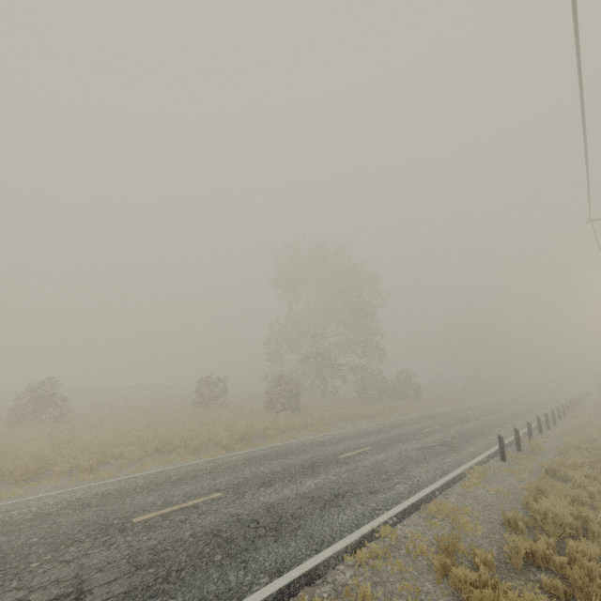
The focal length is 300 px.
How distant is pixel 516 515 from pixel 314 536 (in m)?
4.78

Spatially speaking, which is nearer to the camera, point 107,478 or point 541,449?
point 107,478

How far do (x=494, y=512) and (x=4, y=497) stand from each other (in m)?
13.7

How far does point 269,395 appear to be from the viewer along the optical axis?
2488 cm

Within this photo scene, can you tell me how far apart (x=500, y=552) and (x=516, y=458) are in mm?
8444

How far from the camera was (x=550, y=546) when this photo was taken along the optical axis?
6.22m

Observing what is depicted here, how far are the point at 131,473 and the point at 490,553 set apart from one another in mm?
10850

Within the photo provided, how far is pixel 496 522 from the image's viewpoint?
7441mm

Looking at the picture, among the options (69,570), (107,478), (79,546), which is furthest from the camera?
(107,478)

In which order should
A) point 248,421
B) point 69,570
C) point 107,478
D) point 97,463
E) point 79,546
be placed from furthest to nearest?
point 248,421 → point 97,463 → point 107,478 → point 79,546 → point 69,570

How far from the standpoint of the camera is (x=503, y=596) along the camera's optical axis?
4691 millimetres

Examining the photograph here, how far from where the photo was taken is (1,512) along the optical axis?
7.30 m

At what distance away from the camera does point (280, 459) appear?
11484 millimetres

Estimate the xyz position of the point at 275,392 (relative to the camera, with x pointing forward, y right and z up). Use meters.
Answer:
(25.39, -2.10, -7.74)

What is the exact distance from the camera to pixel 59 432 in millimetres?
15406

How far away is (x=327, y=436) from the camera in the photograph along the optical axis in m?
15.9

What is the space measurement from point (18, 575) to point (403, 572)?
262 inches

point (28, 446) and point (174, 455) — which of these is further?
point (28, 446)

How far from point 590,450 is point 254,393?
113ft

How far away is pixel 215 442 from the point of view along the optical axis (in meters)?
15.0

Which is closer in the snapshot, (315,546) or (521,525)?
(315,546)
